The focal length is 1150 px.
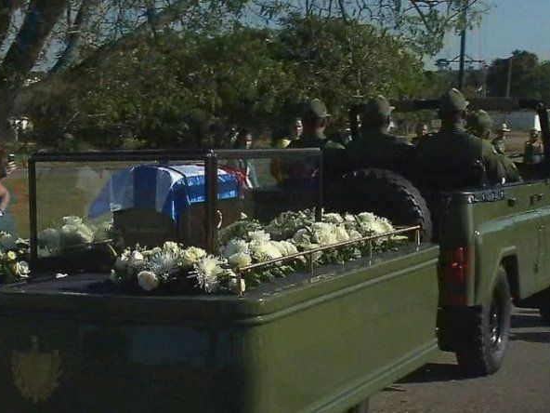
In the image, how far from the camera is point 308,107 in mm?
8795

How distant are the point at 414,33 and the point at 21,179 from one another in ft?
11.9

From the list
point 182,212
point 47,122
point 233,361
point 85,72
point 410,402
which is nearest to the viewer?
point 233,361

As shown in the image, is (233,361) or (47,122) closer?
(233,361)

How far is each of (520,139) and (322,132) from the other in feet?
43.6

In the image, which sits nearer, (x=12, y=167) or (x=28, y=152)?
(x=12, y=167)

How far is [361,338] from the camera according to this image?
5.50 metres

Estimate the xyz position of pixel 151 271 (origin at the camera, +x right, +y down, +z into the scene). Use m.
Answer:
(-0.50, 0.26, 4.70)

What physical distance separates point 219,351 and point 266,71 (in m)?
15.1

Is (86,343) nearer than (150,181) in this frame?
Yes

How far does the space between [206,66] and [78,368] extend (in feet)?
21.6

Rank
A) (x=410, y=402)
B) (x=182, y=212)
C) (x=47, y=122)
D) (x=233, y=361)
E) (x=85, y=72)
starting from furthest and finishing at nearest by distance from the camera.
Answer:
1. (x=47, y=122)
2. (x=85, y=72)
3. (x=410, y=402)
4. (x=182, y=212)
5. (x=233, y=361)

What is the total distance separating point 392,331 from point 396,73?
7.19 meters

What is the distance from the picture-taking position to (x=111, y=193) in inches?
223

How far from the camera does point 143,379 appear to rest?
452cm

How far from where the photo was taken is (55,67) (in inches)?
348

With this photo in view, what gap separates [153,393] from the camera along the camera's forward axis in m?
4.51

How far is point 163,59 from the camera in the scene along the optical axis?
9719 millimetres

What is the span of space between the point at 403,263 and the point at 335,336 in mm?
984

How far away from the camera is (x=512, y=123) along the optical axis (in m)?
14.3

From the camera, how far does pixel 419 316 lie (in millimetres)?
6406

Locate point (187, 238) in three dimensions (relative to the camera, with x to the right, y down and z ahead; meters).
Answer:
(-0.41, 0.15, 5.35)

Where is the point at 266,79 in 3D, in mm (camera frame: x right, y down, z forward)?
(-155, -2225, 20250)
